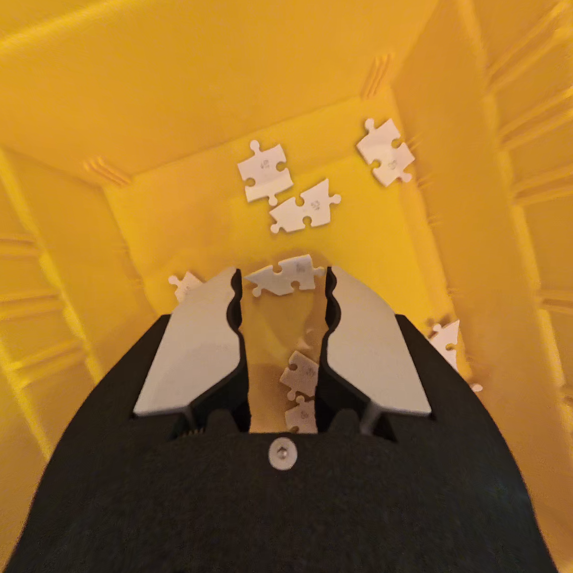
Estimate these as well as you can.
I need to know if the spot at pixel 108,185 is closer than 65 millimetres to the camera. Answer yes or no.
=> No
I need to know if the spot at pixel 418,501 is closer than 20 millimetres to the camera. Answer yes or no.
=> No
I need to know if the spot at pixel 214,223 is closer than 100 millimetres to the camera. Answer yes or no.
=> No
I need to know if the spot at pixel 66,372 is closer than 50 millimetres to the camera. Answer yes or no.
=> No
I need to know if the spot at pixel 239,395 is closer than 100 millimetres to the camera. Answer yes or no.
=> Yes
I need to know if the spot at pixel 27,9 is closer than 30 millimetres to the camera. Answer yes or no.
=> No
